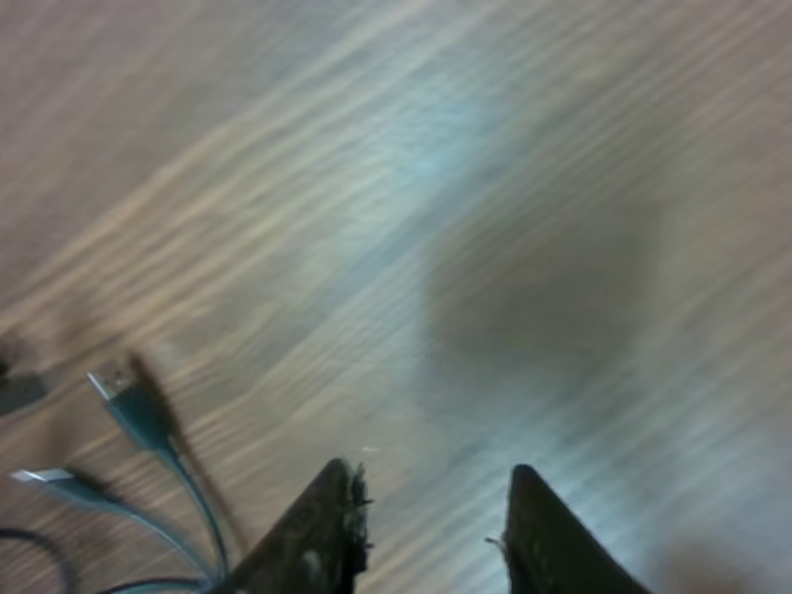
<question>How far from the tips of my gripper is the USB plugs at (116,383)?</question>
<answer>196 mm</answer>
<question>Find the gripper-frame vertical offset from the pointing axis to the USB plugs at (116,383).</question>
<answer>59 mm down</answer>
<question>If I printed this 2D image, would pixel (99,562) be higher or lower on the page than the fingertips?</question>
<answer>lower</answer>
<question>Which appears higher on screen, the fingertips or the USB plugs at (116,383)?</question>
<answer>the USB plugs at (116,383)</answer>
